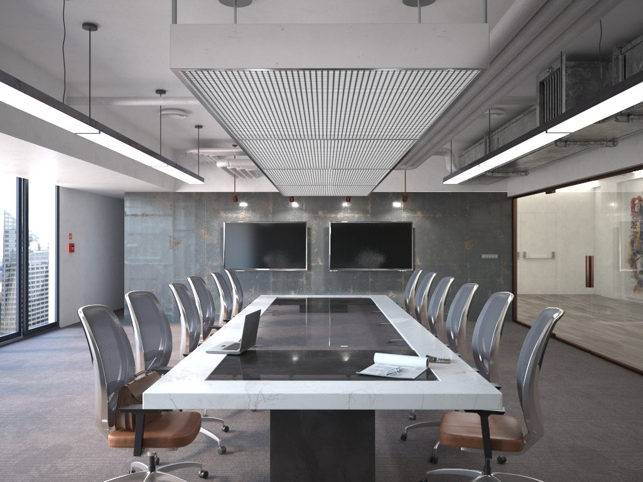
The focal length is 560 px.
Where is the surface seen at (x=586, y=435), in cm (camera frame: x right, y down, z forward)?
(213, 156, 446)

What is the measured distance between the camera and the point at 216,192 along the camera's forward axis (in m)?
10.9

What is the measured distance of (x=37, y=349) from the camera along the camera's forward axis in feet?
26.5

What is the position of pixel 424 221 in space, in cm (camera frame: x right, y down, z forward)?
(202, -37, 1089)

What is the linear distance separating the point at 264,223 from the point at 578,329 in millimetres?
5778

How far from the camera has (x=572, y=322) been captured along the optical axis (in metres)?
8.29

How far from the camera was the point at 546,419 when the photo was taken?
4.86 m

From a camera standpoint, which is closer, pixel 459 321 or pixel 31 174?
pixel 459 321

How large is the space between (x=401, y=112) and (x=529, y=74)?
1472 mm

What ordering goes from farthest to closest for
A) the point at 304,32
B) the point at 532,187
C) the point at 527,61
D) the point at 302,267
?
the point at 302,267 → the point at 532,187 → the point at 527,61 → the point at 304,32

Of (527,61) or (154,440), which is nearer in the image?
(154,440)

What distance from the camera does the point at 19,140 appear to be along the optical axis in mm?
5407

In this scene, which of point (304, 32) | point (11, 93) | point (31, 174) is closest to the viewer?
point (304, 32)

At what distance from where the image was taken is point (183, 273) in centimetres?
1092

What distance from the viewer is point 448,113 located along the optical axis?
5.46 m

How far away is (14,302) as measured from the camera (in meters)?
8.75

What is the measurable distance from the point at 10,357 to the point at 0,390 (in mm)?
1845

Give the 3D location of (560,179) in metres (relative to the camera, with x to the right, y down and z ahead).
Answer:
(3.62, -0.93, 8.44)

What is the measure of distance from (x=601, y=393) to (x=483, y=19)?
467cm

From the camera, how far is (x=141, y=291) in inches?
175

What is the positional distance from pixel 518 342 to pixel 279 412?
6.22 metres

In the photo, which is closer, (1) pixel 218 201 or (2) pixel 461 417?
(2) pixel 461 417

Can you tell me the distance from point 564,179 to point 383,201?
3.54 metres
